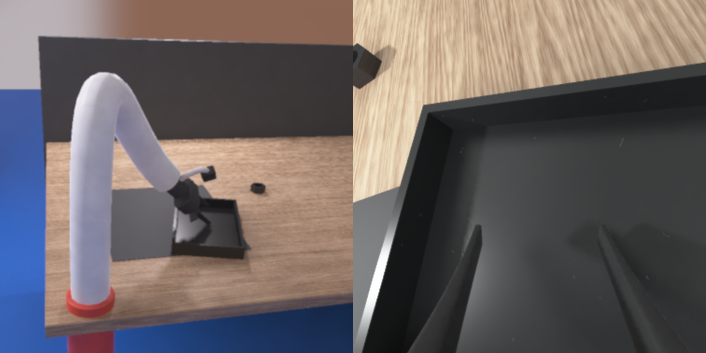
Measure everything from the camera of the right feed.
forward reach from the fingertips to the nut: 17.0 cm
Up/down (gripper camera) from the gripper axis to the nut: Up
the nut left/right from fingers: Left by 17.3 cm
